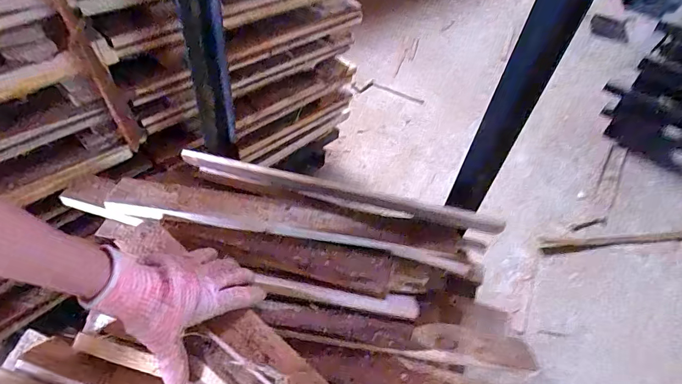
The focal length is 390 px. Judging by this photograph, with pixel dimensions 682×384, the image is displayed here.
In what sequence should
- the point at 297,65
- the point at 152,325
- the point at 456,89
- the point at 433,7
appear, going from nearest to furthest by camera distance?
the point at 152,325, the point at 297,65, the point at 456,89, the point at 433,7

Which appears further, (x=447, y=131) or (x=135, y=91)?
(x=447, y=131)

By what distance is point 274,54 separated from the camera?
2.449 ft

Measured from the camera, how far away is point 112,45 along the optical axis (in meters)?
0.539

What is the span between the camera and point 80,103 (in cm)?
54.1

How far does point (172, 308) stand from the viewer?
1.308ft

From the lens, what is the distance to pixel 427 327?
515 millimetres

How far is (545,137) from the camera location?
4.434 feet

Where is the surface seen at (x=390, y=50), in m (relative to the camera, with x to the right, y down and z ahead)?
(0.210, -0.597, 1.663)

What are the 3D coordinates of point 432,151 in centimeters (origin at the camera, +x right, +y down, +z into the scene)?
(29.8, -13.3, 128.0)

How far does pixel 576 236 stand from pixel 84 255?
114.1 centimetres

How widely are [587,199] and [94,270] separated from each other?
4.160ft

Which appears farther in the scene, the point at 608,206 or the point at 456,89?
the point at 456,89

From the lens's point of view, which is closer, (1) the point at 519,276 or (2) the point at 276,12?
(2) the point at 276,12

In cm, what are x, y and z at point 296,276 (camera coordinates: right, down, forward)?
(-6.2, 11.8, 54.4)

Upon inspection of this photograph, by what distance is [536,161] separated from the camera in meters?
1.283

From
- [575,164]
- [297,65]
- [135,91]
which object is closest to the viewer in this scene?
[135,91]

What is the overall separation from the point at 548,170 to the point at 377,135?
1.828ft

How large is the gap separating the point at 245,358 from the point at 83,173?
0.396 metres

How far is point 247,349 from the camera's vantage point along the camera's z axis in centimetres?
44.9

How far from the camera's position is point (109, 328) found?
1.612ft

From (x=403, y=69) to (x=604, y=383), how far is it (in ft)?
3.848

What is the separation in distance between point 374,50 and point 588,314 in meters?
1.286
